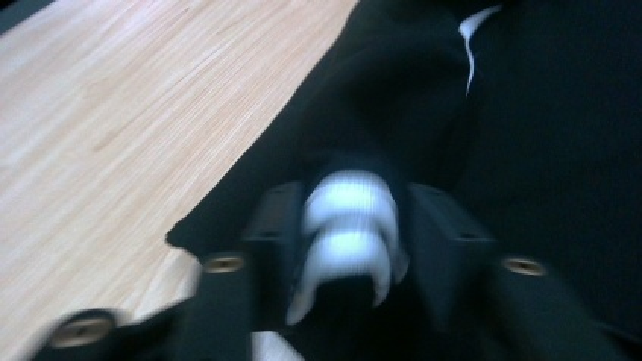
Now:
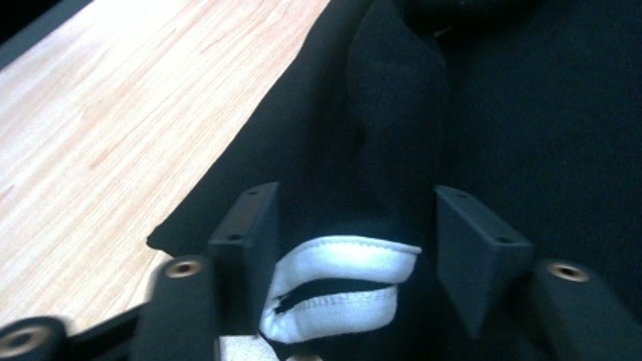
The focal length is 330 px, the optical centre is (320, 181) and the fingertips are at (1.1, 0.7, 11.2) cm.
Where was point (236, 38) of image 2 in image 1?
[256, 21]
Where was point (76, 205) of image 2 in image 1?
[78, 191]
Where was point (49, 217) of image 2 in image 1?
[46, 202]
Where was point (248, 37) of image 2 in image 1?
[270, 20]
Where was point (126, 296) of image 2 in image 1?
[137, 295]
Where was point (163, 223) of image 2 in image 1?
[184, 219]
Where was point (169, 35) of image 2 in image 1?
[181, 14]
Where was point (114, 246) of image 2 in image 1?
[121, 239]
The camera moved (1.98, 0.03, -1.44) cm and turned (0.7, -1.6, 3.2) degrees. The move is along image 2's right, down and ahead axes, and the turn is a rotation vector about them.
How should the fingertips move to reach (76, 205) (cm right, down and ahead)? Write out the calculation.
In image 1: (78, 191)
Lens distortion: small
Corrected for the turn = (78, 191) rotated by (-0.7, 1.6, -3.2) degrees = (93, 208)
Shift in x = 93 - 76 = 17 px
Pixels from centre = 93 - 320 = -227 px
Depth = (focal length * move right - pixels from centre * move ahead) / shift = (330 * 1.98 - (-227) * (-1.44)) / 17 = (653.4 - 326.88) / 17 = 326.52 / 17 = 19.2 cm
Right of the camera: about -14.4 cm
Down from the camera: about 1.4 cm
From the fingertips = (right, down, depth) - fingertips = (-14.4, 1.4, 19.2) - (1.1, 0.7, 11.2) = (-15.5, 0.7, 8.0) cm
Between the fingers? no
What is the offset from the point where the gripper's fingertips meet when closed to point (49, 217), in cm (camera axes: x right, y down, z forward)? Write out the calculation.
In image 1: (46, 202)
Lens distortion: small
Corrected for the turn = (46, 202) rotated by (-0.7, 1.6, -3.2) degrees = (63, 220)
Shift in x = 63 - 49 = 14 px
Pixels from centre = 63 - 320 = -257 px
Depth = (focal length * move right - pixels from centre * move ahead) / shift = (330 * 1.98 - (-257) * (-1.44)) / 14 = (653.4 - 370.08) / 14 = 283.32 / 14 = 20.2 cm
Right of the camera: about -16.8 cm
Down from the camera: about 2.2 cm
From the fingertips = (right, down, depth) - fingertips = (-16.8, 2.2, 20.2) - (1.1, 0.7, 11.2) = (-17.9, 1.5, 9.0) cm
Between the fingers? no
